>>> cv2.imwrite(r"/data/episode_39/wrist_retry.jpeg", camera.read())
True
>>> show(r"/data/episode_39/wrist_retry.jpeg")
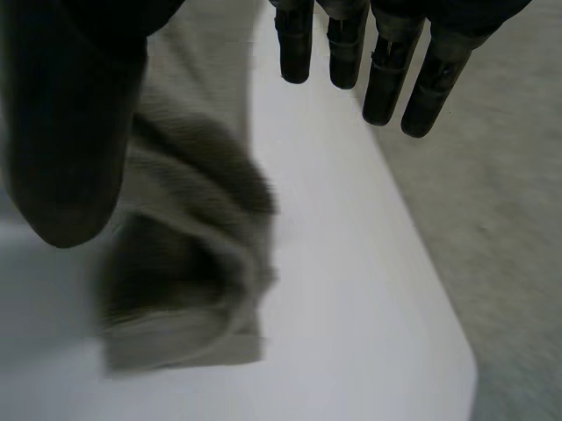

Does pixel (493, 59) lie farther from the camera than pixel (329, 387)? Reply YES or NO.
YES
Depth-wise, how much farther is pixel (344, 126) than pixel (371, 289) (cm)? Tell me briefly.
Approximately 18.4 cm.
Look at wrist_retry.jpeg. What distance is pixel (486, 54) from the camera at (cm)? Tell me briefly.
I'd estimate 58.0 cm.
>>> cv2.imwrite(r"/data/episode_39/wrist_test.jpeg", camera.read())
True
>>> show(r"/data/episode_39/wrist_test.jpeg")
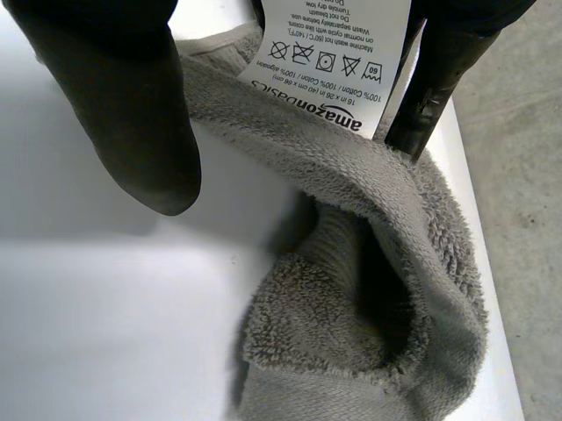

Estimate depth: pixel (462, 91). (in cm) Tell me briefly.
Depth: 68.1 cm.
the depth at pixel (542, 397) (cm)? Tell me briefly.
Depth: 54.5 cm.
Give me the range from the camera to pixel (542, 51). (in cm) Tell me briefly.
Close to 60.1 cm.
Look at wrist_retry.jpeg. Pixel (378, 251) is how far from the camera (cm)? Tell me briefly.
Roughly 49.5 cm.
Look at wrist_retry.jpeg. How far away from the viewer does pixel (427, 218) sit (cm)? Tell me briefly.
Maybe 67.0 cm.
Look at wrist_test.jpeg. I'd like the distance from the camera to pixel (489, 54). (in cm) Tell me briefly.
Around 65.7 cm.
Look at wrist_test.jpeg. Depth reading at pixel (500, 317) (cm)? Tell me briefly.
Estimated at 58.3 cm.
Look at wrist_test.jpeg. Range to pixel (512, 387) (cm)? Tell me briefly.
Its depth is about 54.4 cm.
